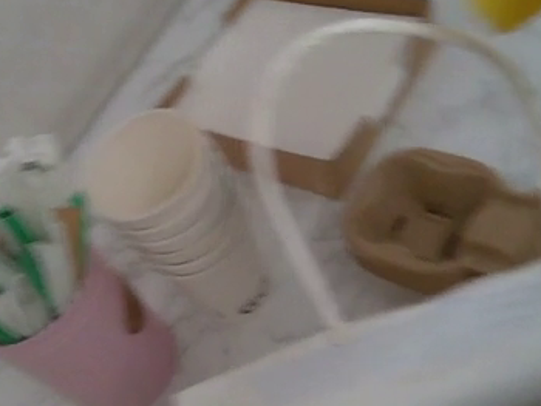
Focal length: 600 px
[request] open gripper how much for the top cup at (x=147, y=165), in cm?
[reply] About 8 cm
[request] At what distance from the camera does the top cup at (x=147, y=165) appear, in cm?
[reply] About 41 cm
